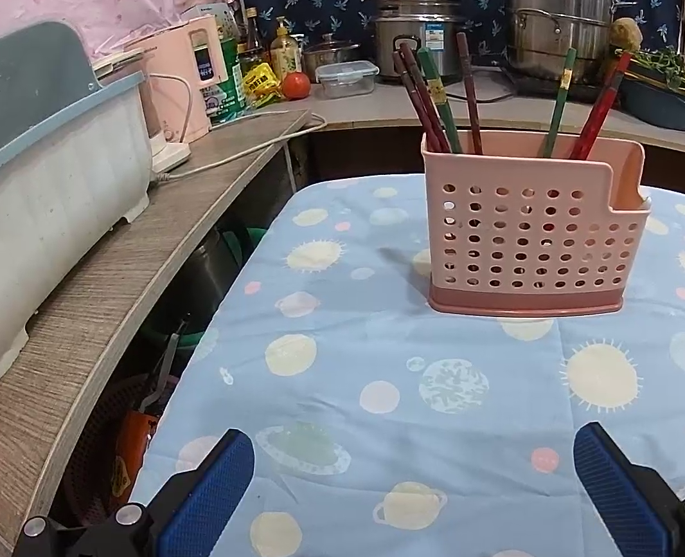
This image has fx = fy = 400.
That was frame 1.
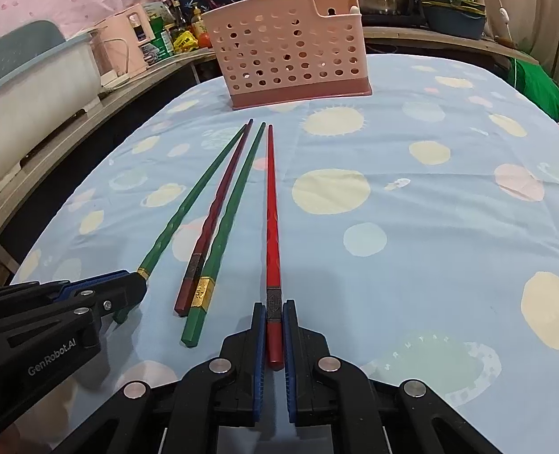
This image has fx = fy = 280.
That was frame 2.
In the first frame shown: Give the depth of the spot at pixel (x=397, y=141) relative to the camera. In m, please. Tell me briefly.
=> Estimated at 0.852 metres.
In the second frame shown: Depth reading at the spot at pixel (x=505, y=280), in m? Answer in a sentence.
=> I'd estimate 0.107 metres.
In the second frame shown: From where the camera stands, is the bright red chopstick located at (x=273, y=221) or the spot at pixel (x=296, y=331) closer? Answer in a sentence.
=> The spot at pixel (x=296, y=331) is closer to the camera.
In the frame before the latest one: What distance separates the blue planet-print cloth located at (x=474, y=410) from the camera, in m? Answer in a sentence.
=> It's roughly 0.258 metres from the lens.
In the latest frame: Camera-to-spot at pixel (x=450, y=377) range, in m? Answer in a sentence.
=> It's about 0.087 metres away.
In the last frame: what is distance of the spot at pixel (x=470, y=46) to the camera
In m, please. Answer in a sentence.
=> The camera is 0.519 metres from the spot at pixel (x=470, y=46).
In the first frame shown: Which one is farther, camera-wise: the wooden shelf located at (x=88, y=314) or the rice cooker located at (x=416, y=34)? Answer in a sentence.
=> It would be the rice cooker.
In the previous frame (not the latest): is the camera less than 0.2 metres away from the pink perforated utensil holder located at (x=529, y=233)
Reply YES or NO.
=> NO
